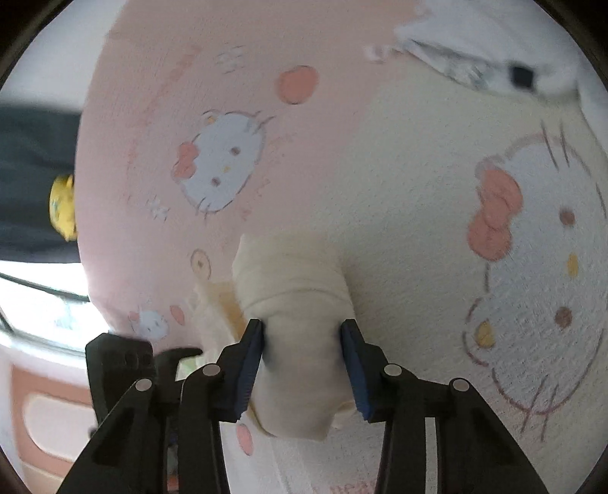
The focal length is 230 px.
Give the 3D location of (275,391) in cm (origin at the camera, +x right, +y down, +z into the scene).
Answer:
(-1.7, 8.3, 11.6)

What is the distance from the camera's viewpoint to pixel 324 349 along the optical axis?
0.121 metres

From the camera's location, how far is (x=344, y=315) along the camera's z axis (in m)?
0.133

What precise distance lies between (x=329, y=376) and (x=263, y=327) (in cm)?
4.7

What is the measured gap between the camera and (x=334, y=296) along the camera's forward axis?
0.443ft

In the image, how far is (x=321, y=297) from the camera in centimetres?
13.1

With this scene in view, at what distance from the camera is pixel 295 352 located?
119 mm

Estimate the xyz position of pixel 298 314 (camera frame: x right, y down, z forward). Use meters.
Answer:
(-0.003, 0.037, 0.125)

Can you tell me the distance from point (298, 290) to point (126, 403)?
10.4 cm

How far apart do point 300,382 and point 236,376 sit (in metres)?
0.052

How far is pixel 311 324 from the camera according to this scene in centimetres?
12.4

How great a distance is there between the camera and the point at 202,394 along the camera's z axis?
0.201ft

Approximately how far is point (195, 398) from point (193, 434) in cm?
1.5

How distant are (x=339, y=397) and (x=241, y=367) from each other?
6.9cm

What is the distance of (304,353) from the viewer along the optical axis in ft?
0.391

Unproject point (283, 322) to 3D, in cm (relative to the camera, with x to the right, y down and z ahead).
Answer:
(-1.1, 4.2, 12.4)

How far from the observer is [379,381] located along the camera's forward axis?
0.080m
